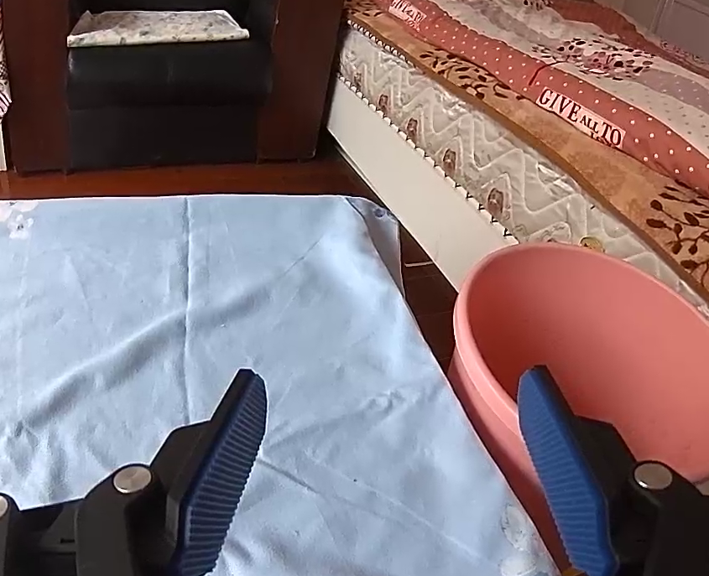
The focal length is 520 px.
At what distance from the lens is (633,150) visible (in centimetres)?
65.6

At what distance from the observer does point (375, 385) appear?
0.298m

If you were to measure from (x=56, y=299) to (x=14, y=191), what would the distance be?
3.821ft

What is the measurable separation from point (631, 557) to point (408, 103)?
112.3cm

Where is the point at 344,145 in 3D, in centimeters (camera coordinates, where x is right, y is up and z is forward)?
(-3.1, 39.7, 141.3)

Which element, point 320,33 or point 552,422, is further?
point 320,33

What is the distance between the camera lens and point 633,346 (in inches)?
15.63

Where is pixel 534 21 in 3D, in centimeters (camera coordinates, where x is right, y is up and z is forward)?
(42.0, 63.1, 105.9)

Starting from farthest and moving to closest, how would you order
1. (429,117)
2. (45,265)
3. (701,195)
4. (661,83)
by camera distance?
(429,117), (661,83), (701,195), (45,265)

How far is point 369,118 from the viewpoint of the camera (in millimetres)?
1267

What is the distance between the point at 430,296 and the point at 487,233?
27.9 centimetres

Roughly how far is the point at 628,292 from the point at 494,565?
271 millimetres

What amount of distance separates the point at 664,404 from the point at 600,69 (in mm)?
703

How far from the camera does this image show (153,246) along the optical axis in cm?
35.7

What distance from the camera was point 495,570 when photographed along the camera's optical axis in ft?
0.705

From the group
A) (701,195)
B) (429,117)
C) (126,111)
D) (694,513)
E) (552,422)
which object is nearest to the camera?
(694,513)

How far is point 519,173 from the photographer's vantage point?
0.807 m

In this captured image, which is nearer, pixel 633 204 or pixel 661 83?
pixel 633 204

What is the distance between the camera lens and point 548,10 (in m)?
1.628

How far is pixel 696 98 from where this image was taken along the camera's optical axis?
2.148 ft

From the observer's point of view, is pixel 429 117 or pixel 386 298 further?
pixel 429 117

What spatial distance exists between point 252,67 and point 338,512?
126.1cm

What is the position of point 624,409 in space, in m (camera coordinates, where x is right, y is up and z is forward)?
(0.238, -0.113, 0.409)
